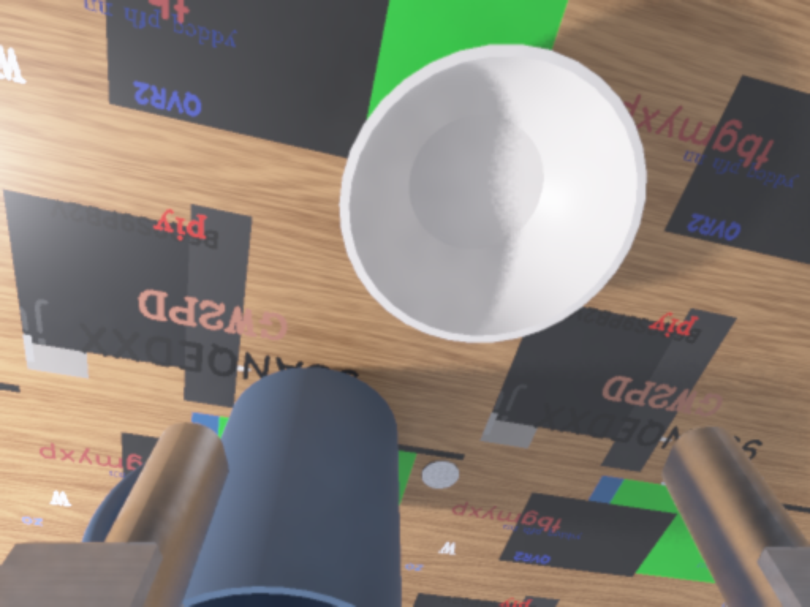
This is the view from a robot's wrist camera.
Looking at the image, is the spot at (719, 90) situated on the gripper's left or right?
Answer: Right.
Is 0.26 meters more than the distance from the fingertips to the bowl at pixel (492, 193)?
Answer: Yes.
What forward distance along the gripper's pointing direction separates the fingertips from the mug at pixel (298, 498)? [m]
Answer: 0.033 meters.
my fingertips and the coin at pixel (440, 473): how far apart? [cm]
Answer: 17.3 centimeters.
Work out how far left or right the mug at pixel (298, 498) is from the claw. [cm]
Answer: Left by 4.6 centimeters.
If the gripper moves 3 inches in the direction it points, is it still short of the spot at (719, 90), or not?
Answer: Yes.
